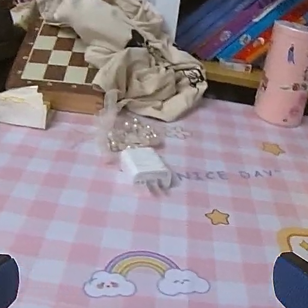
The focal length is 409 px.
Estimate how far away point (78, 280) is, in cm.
32.7
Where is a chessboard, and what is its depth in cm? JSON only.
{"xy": [59, 55], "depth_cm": 59.5}
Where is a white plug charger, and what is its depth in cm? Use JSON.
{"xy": [146, 167], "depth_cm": 44.1}
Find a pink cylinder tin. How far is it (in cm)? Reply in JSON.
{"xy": [287, 71], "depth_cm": 60.7}
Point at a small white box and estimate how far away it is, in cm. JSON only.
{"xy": [20, 107], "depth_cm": 53.1}
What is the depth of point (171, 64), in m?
0.642
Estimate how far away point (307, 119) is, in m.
0.692
